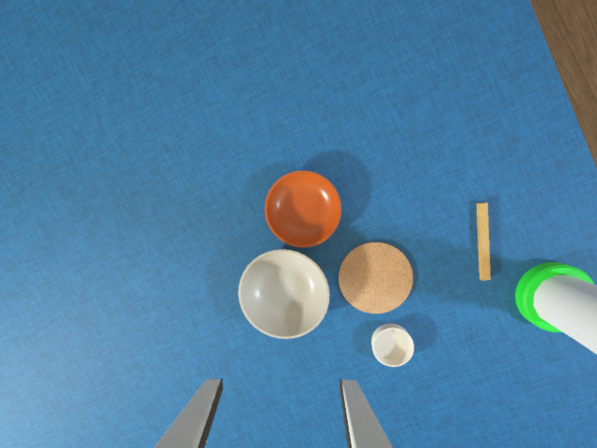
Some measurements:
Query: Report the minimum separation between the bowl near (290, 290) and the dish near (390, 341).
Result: 8.0 cm.
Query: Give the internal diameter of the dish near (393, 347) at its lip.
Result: 5.3 cm.
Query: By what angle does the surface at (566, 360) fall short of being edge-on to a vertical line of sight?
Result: 90°.
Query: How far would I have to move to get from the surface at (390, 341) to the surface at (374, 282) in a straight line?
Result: 8.9 cm.
